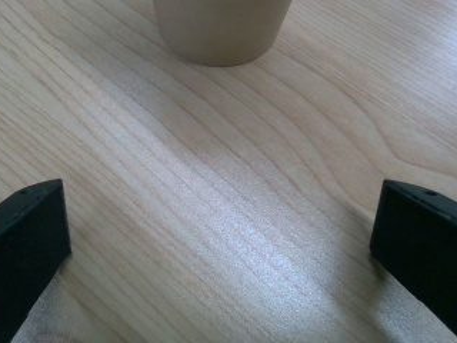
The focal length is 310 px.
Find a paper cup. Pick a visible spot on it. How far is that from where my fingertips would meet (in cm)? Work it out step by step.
Where the fingertips would meet: pixel (215, 189), depth ≈ 11.2 cm
Paper cup: pixel (220, 27), depth ≈ 10.8 cm
Ahead = object depth - fingertip depth = 10.8 - 11.2 = -0.4 cm
Right of the fingertips ≈ 0.2 cm
Down from the fingertips ≈ -5.7 cm
Total distance = √(ahead² + right² + down²) = √((-0.4)² + 0.2² + (-5.7)²) = 5.7 cm
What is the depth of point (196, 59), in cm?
12.6
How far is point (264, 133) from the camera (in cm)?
11.4
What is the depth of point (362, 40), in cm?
13.2
